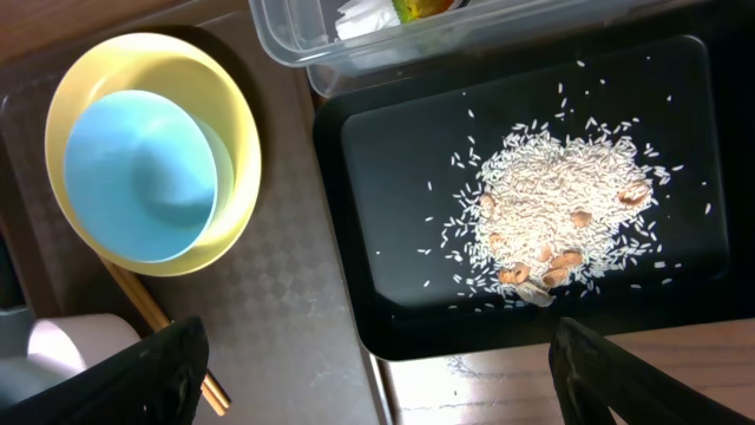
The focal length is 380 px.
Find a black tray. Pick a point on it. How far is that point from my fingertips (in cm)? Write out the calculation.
Where the fingertips would meet: at (373, 351), depth ≈ 9.5 cm
Black tray: at (392, 129), depth ≈ 28.1 cm
Forward = object depth - fingertip depth = 28.1 - 9.5 = 18.6 cm
Right of the fingertips ≈ 1.4 cm
Down from the fingertips ≈ -9.4 cm
Distance = √(forward² + right² + down²) = √(18.6² + 1.4² + (-9.4)²) = 20.9 cm
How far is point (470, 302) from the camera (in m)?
0.29
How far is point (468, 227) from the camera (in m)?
0.28
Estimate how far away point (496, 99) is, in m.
0.27
